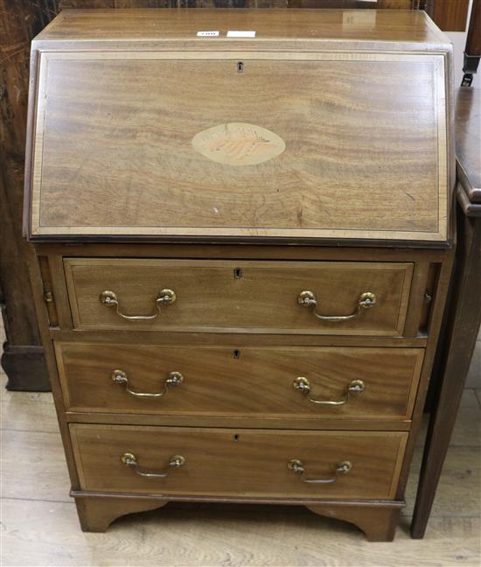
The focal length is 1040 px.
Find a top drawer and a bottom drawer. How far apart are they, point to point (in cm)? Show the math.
Top drawer: pixel (240, 295), depth ~ 191.4 cm
Bottom drawer: pixel (238, 460), depth ~ 212.9 cm
Difference in the image plane ~ 34.0 cm
Depth difference = 212.9 - 191.4 = 21.5 cm
Total distance = sqrt(difference in the image plane**2 + depth difference**2) = sqrt(34.0**2 + 21.5**2) = 40.2 cm
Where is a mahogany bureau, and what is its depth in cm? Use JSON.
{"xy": [239, 255], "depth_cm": 186.9}
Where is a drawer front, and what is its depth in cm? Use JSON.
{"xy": [241, 380], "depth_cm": 201.8}
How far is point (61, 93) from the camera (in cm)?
188.8
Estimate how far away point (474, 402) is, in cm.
262.2
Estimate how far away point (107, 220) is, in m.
1.849
